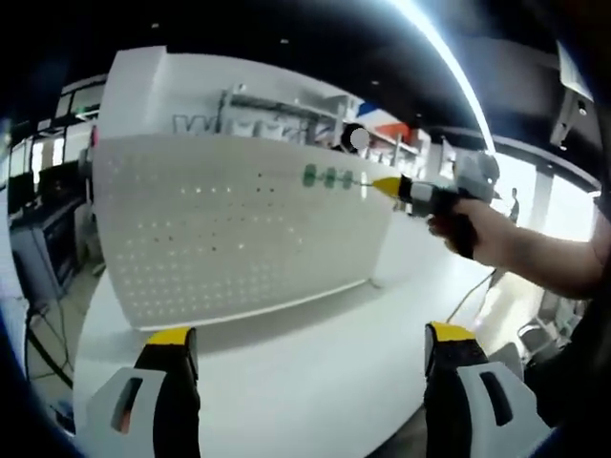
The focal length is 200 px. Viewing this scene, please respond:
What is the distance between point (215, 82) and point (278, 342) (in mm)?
2938

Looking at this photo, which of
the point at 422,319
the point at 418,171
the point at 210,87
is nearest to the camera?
the point at 422,319

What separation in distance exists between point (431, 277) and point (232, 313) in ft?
2.434

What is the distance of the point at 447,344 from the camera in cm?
7.2

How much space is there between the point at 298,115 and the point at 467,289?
2865 mm

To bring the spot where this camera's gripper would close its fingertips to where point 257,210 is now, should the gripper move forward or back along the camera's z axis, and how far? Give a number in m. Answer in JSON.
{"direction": "forward", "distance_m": 0.223}

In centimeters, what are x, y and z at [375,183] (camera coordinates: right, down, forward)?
(9.8, -7.3, 28.2)

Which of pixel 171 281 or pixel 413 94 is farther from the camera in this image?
pixel 413 94

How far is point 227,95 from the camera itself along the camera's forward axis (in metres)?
1.648

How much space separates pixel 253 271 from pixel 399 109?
434.2cm

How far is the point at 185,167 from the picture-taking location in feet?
0.831

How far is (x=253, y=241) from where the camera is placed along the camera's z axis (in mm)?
367

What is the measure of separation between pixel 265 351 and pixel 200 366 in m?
0.133

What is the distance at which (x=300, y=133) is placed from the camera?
2.827 m

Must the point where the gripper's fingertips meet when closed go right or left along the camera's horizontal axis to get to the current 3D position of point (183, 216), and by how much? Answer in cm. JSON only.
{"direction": "left", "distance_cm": 19.6}

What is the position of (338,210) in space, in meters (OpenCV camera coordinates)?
(0.067, -0.052, 0.456)

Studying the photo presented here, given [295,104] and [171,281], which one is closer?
[171,281]

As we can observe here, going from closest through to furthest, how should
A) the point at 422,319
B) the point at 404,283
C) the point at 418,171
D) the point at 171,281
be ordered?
the point at 171,281 < the point at 422,319 < the point at 404,283 < the point at 418,171

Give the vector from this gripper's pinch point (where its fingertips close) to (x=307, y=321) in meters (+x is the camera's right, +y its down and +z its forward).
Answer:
(0.000, 0.152, 0.316)

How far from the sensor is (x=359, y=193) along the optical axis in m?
0.474

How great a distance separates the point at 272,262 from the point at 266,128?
2015 mm

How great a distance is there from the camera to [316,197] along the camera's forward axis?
40.8cm

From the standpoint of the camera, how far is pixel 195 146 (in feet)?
0.819

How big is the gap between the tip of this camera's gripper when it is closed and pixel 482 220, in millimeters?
239

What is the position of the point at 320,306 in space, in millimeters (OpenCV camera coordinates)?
(29, 188, 497)

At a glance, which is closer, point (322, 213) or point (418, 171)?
point (322, 213)

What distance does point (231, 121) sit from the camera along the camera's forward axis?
1767mm
